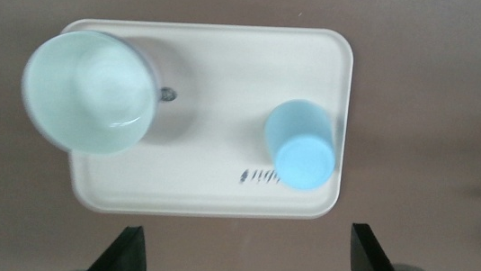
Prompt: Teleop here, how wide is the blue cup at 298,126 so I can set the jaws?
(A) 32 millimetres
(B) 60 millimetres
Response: B

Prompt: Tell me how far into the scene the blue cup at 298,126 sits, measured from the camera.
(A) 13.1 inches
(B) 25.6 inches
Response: A

